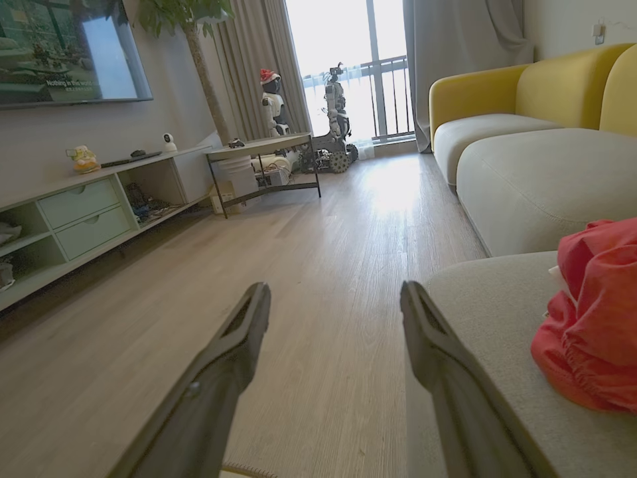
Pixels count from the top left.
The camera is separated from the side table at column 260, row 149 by 7ft.
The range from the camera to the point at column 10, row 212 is 5ft.
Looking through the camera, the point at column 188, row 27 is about 9ft away.
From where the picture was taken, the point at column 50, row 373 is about 3ft away.
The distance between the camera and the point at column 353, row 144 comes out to 12ft.
